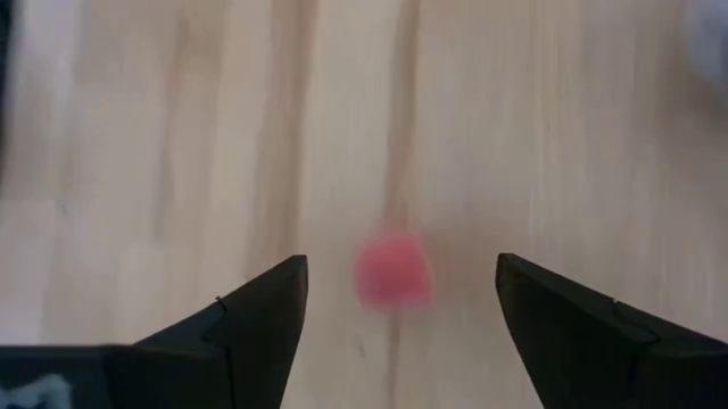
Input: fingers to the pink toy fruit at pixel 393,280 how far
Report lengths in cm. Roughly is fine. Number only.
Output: 4
